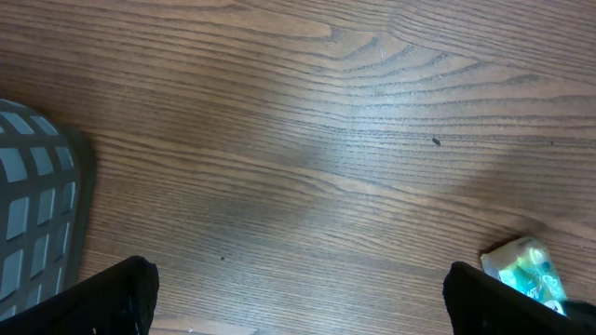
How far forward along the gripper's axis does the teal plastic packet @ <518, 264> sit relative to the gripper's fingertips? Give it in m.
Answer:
roughly 0.129 m
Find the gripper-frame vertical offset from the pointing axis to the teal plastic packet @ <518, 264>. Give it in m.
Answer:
0.119 m down
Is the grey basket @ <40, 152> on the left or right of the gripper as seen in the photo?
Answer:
left
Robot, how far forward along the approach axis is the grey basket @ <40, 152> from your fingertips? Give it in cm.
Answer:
roughly 9.7 cm
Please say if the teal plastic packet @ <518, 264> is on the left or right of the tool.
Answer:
right
